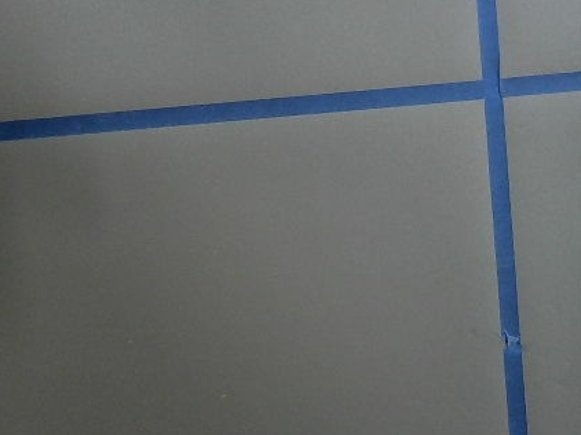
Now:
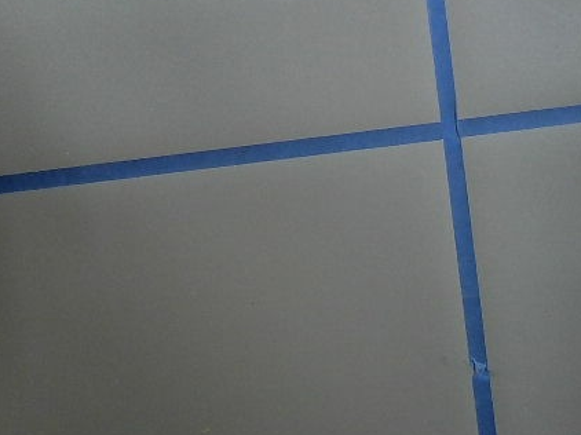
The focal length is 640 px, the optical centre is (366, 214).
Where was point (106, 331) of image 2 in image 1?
[120, 290]
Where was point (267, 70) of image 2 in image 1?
[299, 18]
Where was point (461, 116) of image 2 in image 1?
[505, 74]
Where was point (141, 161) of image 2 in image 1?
[161, 111]
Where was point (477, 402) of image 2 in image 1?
[507, 377]
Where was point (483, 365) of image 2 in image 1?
[516, 338]
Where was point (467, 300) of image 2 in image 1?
[502, 270]
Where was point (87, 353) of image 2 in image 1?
[99, 312]
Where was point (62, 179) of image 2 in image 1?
[76, 127]
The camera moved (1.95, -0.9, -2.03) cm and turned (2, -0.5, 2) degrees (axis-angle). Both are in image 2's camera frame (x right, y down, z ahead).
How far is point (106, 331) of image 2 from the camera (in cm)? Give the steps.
Same point in image 1: (120, 290)
Lens distortion: small
With the camera's turn undone = (120, 290) rotated by (-2, 0.5, -2) degrees = (128, 321)
Shift in x = 128 − 106 = 22 px
Pixels from centre = 128 − 366 = -238 px
Depth = (focal length × move right − pixels from centre × move ahead) ÷ shift = (640 × 1.95 − (-238) × (-2.03)) ÷ 22 = (1248 − 483.14) ÷ 22 = 764.86 ÷ 22 = 34.8 cm
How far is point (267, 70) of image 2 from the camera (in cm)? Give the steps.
Same point in image 1: (299, 18)
Lens distortion: small
With the camera's turn undone = (299, 18) rotated by (-2, 0.5, -2) degrees = (299, 45)
Shift in x = 299 − 267 = 32 px
Pixels from centre = 299 − 366 = -67 px
Depth = (focal length × move right − pixels from centre × move ahead) ÷ shift = (640 × 1.95 − (-67) × (-2.03)) ÷ 32 = (1248 − 136.01) ÷ 32 = 1111.99 ÷ 32 = 34.7 cm
